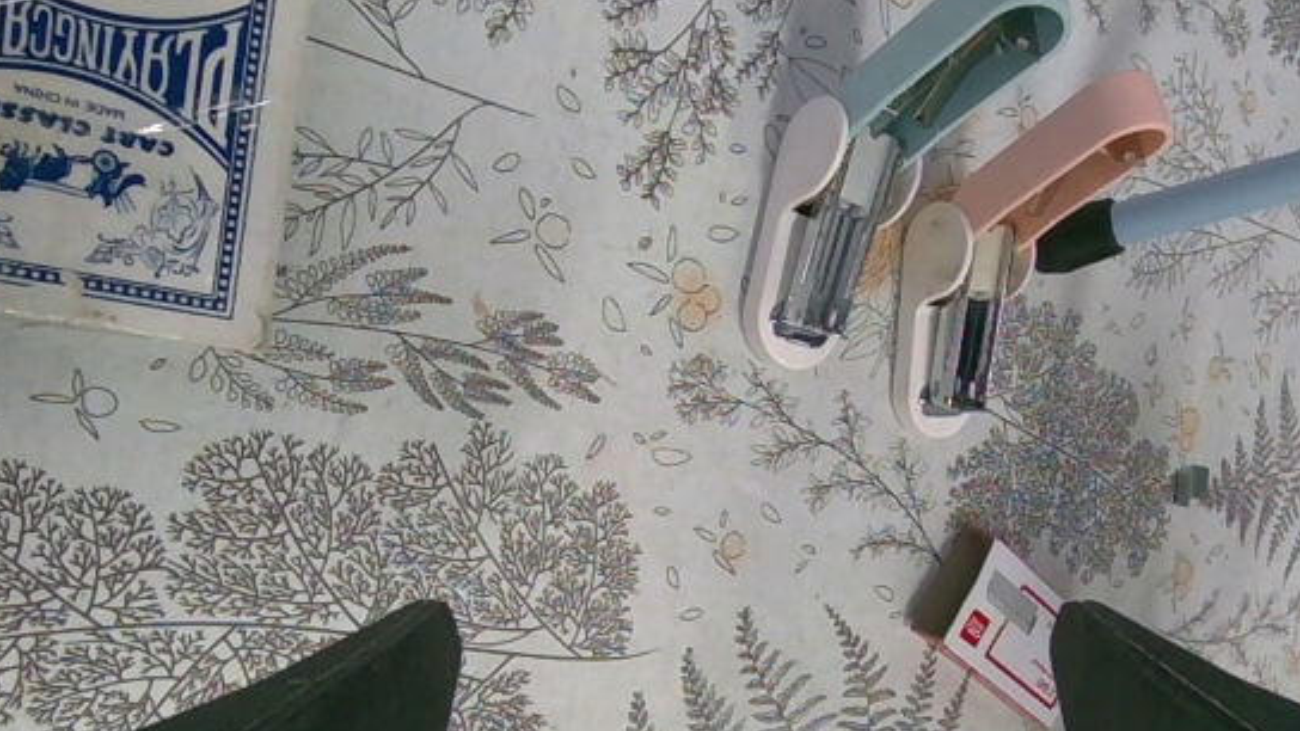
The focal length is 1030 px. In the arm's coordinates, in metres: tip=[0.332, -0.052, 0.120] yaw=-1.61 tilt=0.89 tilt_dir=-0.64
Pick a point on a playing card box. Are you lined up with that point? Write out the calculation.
Playing card box: at (56, 39)
Where the gripper would land if lowered straight down: (493, 492)
Offset right in the image ≈ -0.076 m
Offset up in the image ≈ 0.085 m
Image right, in the arm's axes = (cos(yaw), sin(yaw)) = (cos(-1.61), sin(-1.61)) = (-0.039, -0.999)
Image up, in the arm's axes = (-sin(yaw), cos(yaw)) = (0.999, -0.039)
Move = offset right × image right + offset up × image up = -0.076 × (-0.039, -0.999) + 0.085 × (0.999, -0.039) = (0.088, 0.073) m
New position = tip + move = (0.332, -0.052) + (0.088, 0.073) = (0.420, 0.021) m
Length of the move = √(0.088² + 0.073²) = 0.114 m
Lined up (within 0.02 m)? 0.114 ≥ 0.02, so no
